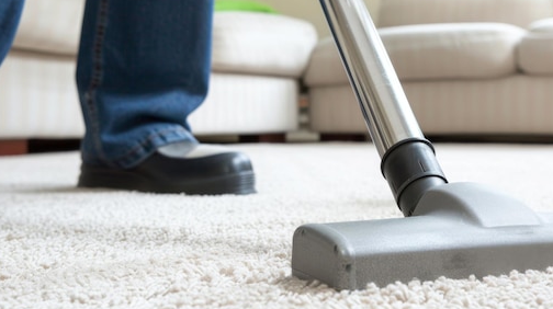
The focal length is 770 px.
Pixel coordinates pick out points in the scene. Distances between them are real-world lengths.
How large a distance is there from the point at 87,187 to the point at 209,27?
0.92 ft

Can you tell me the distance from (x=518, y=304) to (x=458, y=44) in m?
2.28

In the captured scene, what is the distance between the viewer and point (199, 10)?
101cm

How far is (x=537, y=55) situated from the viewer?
7.93ft

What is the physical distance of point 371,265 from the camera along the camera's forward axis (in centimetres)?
39

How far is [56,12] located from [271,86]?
103 centimetres

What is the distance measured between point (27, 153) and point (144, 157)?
4.26ft

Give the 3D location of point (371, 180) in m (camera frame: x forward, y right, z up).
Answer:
(1.22, 0.15, -0.04)

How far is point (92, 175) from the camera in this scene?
3.50 ft

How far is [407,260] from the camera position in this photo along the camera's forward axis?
0.40m

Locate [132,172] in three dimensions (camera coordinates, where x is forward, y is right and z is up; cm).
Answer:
(103, -19, -2)

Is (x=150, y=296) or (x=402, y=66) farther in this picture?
(x=402, y=66)

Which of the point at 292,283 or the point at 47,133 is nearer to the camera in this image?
the point at 292,283

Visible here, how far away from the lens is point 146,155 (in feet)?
3.32

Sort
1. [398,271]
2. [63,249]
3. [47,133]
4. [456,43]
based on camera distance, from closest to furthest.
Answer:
[398,271] → [63,249] → [47,133] → [456,43]

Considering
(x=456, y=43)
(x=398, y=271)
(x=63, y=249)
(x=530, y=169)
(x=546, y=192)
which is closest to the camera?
(x=398, y=271)

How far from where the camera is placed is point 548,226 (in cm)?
44

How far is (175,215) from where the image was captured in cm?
75

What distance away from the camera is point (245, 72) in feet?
9.10

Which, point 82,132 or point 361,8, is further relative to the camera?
point 82,132

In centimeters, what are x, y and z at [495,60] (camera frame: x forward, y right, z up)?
(251, 71, 31)

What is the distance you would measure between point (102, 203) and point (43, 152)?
1.56m

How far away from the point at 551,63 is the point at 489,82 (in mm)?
244
